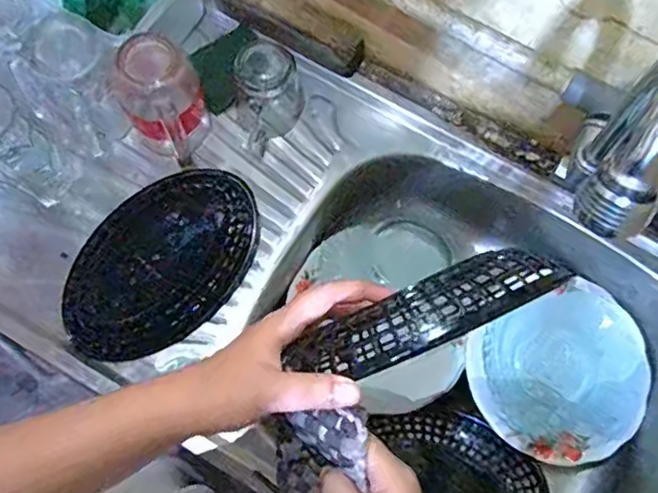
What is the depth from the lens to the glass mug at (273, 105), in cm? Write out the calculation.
Opposite edges: (258, 38), (261, 157)
True size across the view ≈ 12.6 cm
Size in pixels = sqrt((261 - 258)^2 + (157 - 38)^2) = 119 px
Focal length ≈ 610 px
Distance from the camera = focal length * true size / size in pixels = 610 * 12.6 / 119 = 64.6 cm
